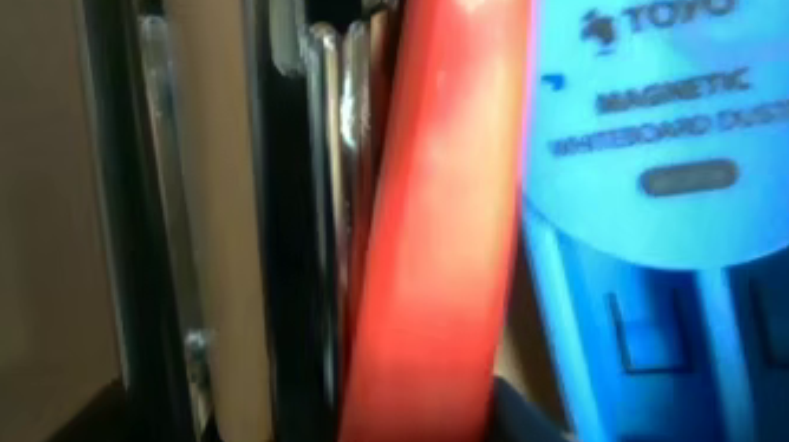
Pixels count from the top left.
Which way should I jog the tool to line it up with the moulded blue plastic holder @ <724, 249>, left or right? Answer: right
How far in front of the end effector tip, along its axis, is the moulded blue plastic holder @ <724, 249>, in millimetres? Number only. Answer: 20
